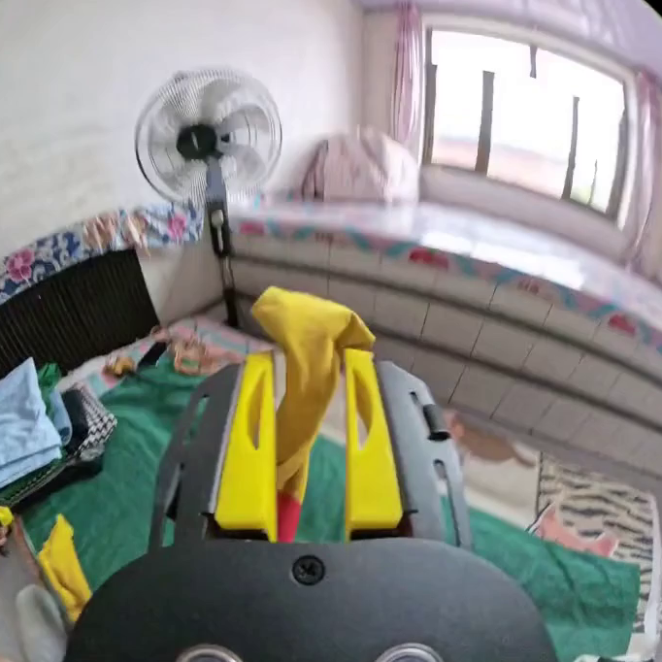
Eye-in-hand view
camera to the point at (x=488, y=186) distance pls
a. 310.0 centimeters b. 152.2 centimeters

a

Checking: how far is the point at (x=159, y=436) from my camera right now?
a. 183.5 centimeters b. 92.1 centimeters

b

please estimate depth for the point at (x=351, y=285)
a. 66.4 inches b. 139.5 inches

a

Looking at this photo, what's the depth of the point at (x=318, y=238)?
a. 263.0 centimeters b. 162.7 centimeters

b

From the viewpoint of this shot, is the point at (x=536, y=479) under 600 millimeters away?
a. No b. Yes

a

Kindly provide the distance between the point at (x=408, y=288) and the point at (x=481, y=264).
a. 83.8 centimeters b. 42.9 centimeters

b

